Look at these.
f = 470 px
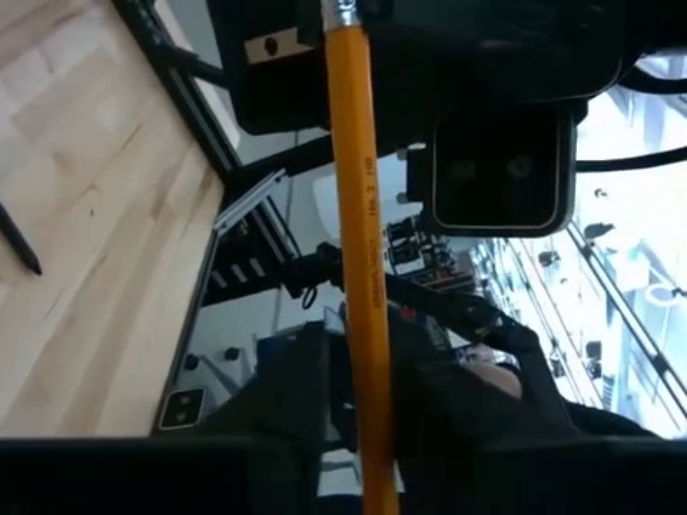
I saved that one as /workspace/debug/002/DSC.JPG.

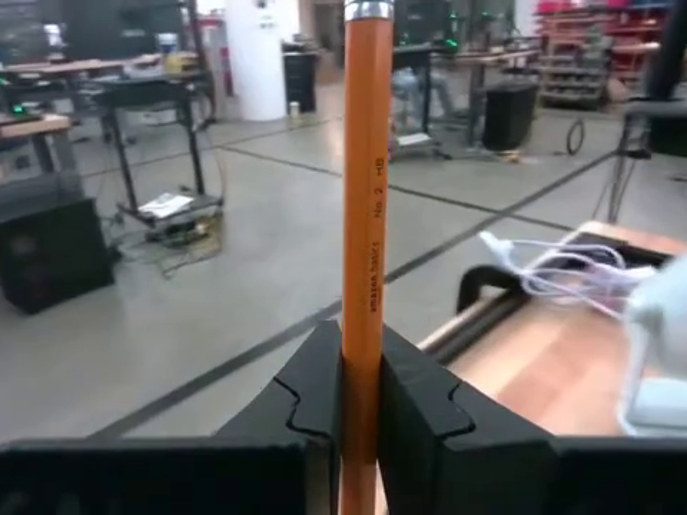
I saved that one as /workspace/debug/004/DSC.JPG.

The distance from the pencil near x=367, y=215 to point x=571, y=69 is 4.77 m.
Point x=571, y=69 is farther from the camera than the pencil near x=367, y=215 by 4.04 m.
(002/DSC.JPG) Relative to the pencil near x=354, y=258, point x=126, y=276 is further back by 0.40 m.
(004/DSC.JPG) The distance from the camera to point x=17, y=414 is 1.49 m.
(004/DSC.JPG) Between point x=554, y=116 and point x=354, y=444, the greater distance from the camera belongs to point x=554, y=116.
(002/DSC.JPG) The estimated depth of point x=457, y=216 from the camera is 0.18 m.
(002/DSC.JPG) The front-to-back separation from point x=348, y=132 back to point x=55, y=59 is 0.39 m.
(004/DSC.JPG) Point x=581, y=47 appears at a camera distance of 4.03 m.
